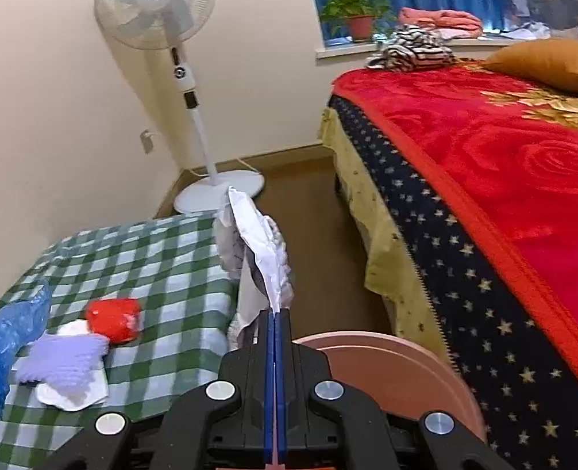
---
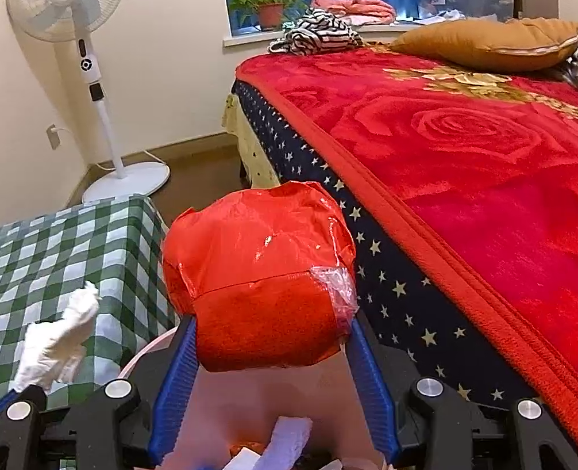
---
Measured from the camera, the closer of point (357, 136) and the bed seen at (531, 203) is the bed seen at (531, 203).
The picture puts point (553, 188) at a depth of 20.6 centimetres.
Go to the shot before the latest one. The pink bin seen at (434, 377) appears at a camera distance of 29.6 centimetres.
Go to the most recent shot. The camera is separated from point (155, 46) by 125.4 centimetres.
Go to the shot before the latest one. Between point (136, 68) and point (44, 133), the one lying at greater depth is point (136, 68).
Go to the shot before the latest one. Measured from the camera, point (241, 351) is 9.9 centimetres away.
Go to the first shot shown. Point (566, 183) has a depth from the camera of 24.4 centimetres.
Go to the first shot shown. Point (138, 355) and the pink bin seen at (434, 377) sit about 31.5 centimetres from each other.
